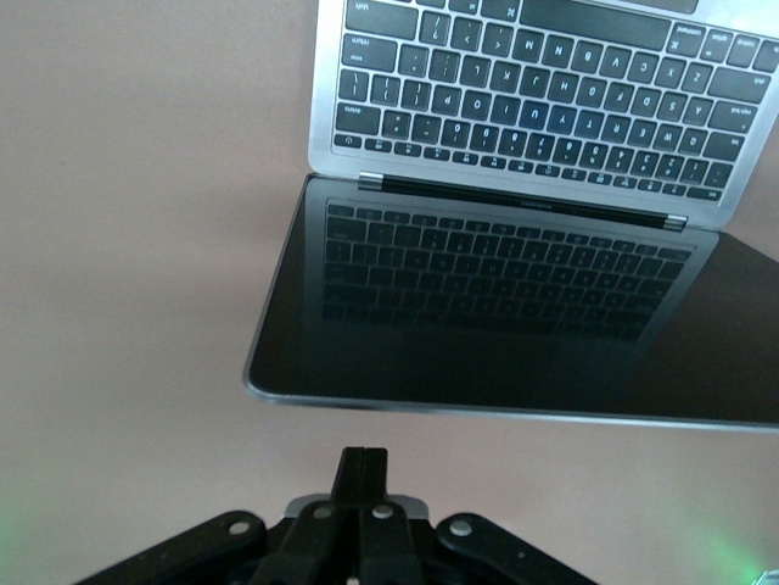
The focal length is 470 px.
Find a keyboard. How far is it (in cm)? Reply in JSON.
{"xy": [575, 92], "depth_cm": 29.0}
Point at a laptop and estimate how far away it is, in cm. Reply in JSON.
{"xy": [523, 191], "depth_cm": 31.4}
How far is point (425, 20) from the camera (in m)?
0.27
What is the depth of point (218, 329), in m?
0.34
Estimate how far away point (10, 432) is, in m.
0.36
